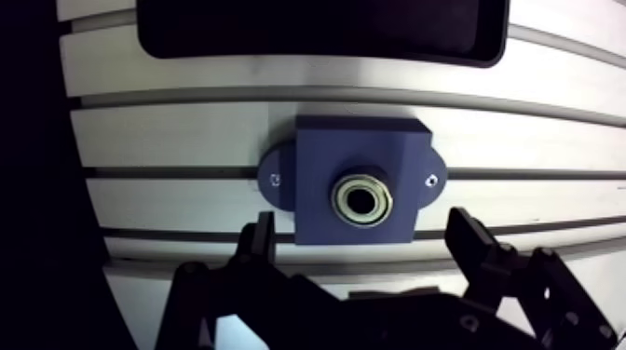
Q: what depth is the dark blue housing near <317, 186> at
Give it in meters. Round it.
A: 0.20 m
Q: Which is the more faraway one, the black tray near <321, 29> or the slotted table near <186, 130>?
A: the slotted table
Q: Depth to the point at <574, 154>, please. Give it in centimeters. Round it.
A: 22 cm
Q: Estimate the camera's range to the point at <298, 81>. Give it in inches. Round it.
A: 8 in
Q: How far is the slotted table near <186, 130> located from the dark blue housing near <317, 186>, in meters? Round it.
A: 0.08 m
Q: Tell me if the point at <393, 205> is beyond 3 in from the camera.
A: yes
